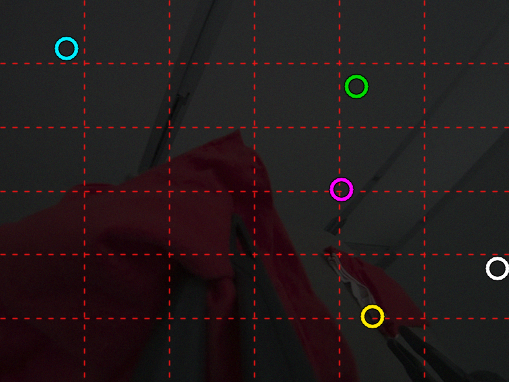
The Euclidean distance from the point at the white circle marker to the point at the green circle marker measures 0.864 meters.
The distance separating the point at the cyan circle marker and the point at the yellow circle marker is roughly 0.747 meters.
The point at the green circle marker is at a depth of 0.870 meters.
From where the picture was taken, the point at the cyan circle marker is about 0.460 meters away.
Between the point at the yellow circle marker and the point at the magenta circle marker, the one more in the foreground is the point at the yellow circle marker.
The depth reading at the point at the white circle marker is 1.043 meters.
